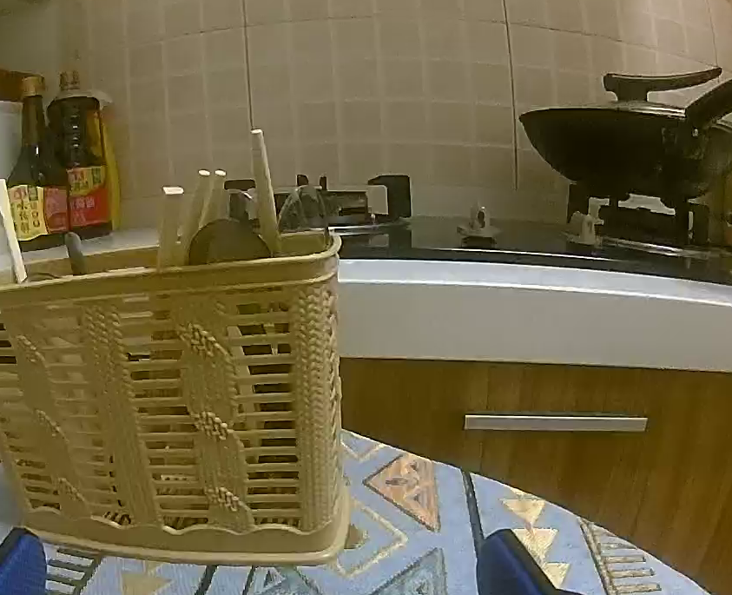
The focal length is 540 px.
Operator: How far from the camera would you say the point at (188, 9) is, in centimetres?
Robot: About 83.7 centimetres.
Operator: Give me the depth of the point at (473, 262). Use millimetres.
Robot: About 408 millimetres.
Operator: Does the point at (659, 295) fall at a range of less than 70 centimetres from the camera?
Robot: Yes.
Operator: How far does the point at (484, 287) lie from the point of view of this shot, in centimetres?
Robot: About 32.8 centimetres.
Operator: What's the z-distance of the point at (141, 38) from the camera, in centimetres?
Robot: About 84.7 centimetres.
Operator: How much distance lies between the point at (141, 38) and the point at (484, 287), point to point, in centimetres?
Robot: About 84.6 centimetres.
